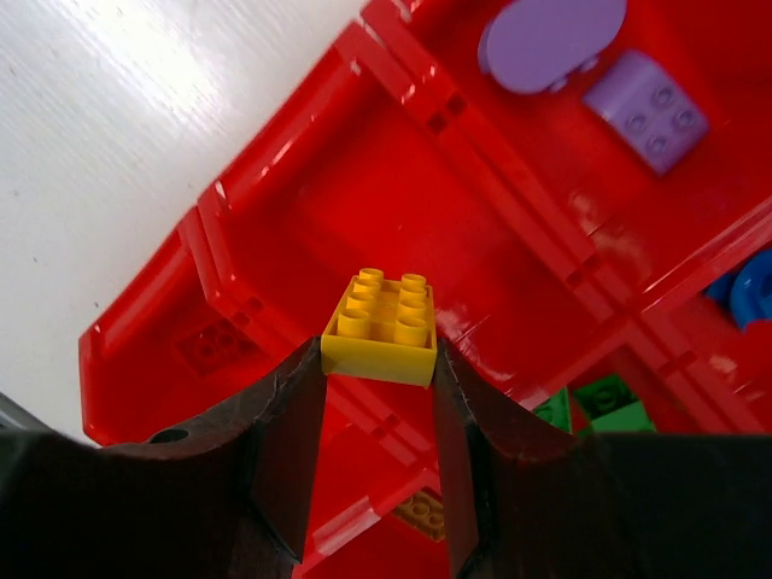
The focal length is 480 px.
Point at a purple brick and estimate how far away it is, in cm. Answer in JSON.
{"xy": [636, 97], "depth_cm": 22.8}
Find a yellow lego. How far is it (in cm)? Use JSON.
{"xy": [379, 337], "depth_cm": 14.1}
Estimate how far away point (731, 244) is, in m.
0.191
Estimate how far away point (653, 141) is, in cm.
23.5
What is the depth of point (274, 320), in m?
0.216
